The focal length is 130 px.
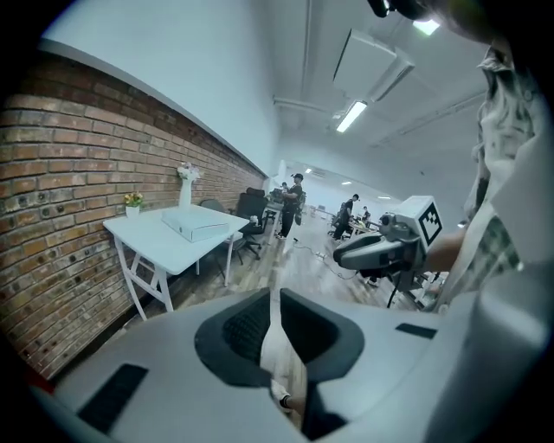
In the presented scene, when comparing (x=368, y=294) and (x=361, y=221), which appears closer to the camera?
(x=368, y=294)

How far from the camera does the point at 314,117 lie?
111.11 inches

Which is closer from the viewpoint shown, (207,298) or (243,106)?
(207,298)

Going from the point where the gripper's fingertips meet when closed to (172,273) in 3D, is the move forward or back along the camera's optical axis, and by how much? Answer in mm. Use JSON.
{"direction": "forward", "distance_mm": 229}

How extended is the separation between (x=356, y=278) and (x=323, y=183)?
134.23 inches

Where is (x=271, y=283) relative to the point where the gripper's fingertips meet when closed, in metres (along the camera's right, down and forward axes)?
(-0.083, 0.720, 1.479)

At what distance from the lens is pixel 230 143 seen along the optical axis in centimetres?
127.1

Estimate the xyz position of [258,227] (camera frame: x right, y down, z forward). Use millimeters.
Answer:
(-297, 78, 2049)

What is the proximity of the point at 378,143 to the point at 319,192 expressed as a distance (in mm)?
2542

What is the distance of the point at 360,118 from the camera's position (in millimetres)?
2255

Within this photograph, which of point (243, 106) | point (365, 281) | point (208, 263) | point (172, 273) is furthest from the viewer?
point (365, 281)

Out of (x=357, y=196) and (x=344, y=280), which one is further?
(x=357, y=196)

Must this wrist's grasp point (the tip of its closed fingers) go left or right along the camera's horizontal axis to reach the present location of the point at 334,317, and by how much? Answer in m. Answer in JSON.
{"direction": "right", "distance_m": 0.018}

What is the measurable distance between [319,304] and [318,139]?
185.20 inches

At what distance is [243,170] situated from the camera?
7.316 feet

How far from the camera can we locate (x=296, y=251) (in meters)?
2.78

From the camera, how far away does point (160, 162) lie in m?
0.68

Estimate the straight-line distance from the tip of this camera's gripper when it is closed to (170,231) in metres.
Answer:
0.71

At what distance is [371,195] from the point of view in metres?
4.23

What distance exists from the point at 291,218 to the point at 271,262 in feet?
4.04

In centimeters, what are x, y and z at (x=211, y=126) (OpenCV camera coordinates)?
(-54.7, -80.7, 88.2)

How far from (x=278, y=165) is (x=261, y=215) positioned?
2.49 meters

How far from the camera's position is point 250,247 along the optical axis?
7.025 feet

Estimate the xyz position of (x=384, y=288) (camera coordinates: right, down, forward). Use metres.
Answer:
(2.163, 1.321, 2.037)

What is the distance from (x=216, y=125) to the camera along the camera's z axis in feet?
3.07

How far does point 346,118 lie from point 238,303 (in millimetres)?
3230

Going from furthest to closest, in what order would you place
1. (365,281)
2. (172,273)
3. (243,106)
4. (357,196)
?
(357,196), (365,281), (243,106), (172,273)
